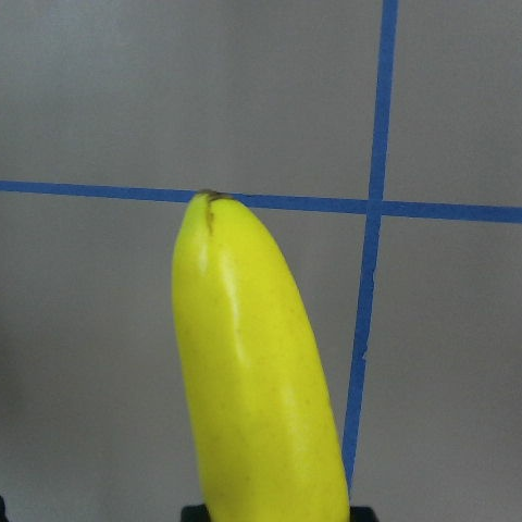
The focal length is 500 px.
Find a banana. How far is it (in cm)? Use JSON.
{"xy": [257, 390], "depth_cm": 13.7}
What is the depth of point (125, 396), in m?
0.440
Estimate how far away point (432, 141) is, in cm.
33.0
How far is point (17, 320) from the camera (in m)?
0.493
